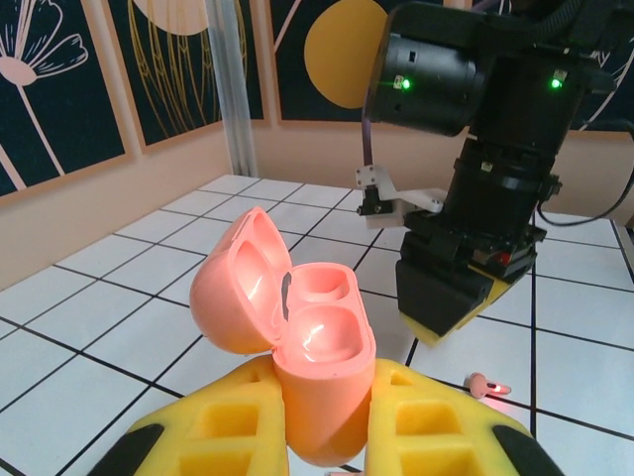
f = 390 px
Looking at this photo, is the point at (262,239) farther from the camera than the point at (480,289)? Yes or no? No
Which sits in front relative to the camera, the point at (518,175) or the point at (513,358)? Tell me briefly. That would be the point at (518,175).
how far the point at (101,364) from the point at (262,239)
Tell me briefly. Straight line: 35 cm.
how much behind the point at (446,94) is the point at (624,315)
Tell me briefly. My estimate is 16 cm.
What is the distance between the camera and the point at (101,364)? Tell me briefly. Approximately 37 cm.
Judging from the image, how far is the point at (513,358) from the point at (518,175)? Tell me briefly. Best guess: 19 cm.
